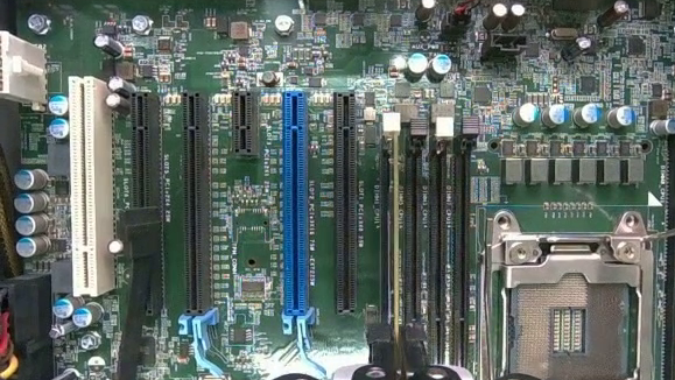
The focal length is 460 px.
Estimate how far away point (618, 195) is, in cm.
19.7
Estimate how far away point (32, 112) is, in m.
0.189
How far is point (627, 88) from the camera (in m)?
0.196
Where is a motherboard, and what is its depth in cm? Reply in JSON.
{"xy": [353, 166], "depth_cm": 18.6}
